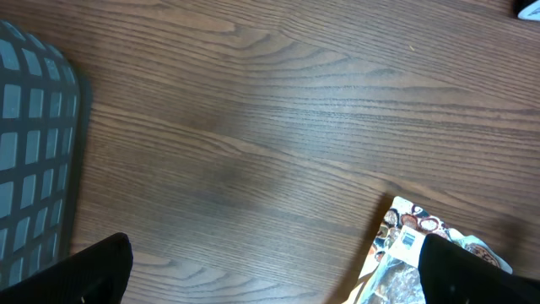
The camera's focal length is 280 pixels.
Find: distance between gripper tips and the printed barcode near (407, 240). Report lengths in inches. Answer in JSON.
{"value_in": 11.9}
